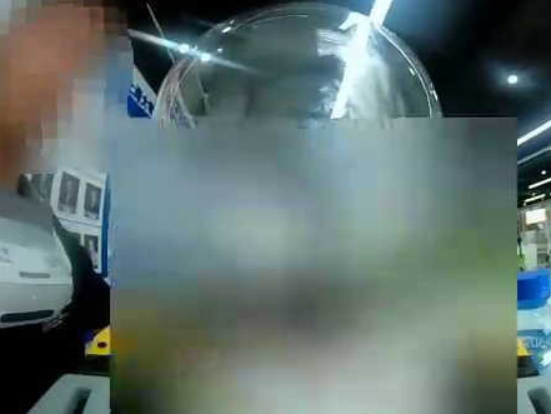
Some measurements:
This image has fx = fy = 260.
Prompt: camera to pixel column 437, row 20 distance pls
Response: 1588 millimeters

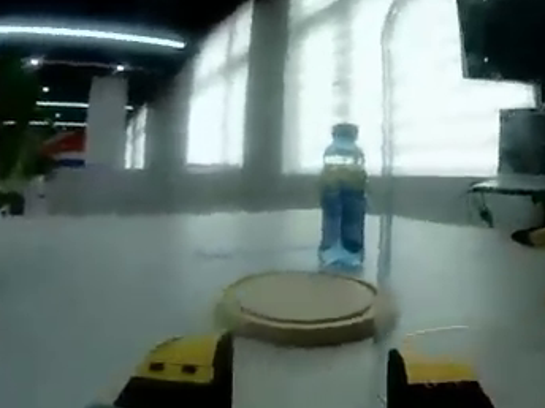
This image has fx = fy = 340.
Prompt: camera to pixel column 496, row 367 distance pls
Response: 189 millimeters

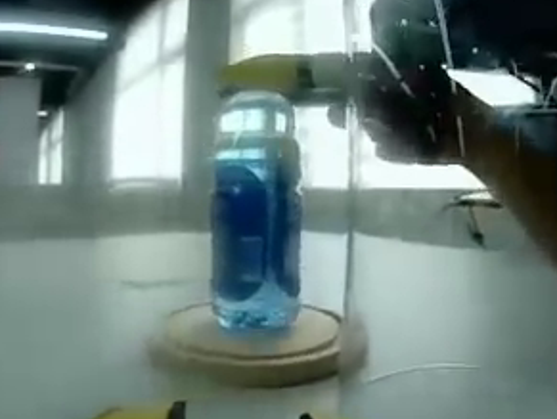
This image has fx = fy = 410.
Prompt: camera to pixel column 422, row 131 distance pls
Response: 315 millimeters

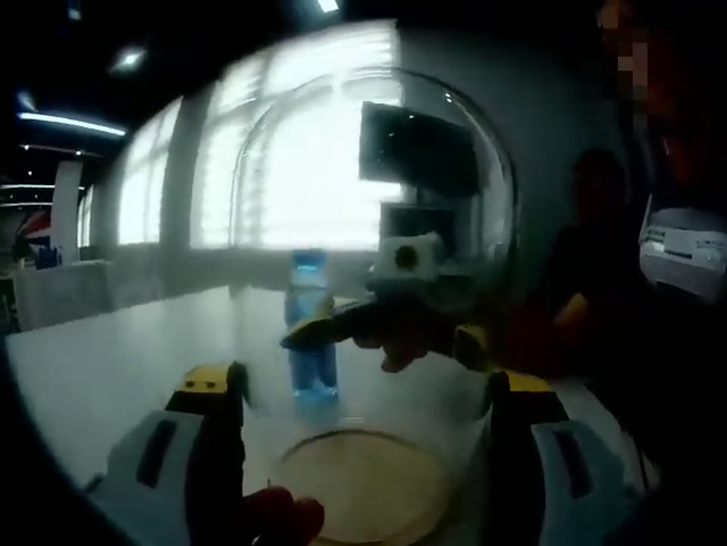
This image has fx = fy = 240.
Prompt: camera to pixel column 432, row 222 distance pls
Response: 1040 millimeters

